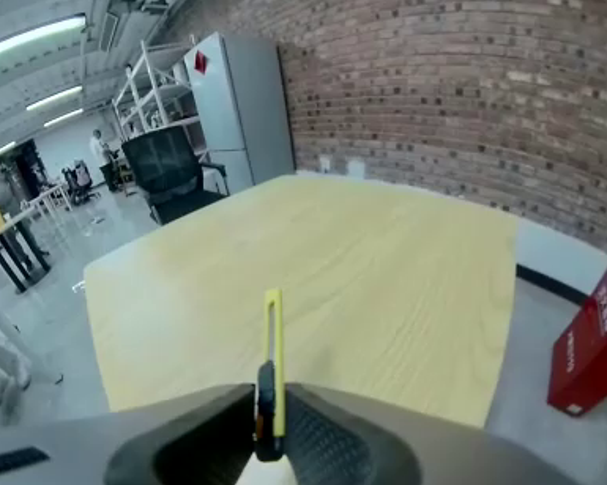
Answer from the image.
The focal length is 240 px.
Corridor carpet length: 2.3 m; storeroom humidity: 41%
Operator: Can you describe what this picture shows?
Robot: A gripper is held over a bare, light wood-coloured tabletop in a large workspace with a brick wall, an office chair, a fridge and shelving in the background.
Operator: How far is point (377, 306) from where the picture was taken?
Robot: ~8.7 inches.
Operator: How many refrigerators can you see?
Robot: One
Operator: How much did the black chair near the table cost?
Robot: Can't tell from the photo.
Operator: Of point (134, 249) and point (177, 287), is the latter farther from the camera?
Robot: No.
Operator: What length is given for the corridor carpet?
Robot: 2.3 m
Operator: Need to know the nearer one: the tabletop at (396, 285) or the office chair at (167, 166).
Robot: The tabletop.
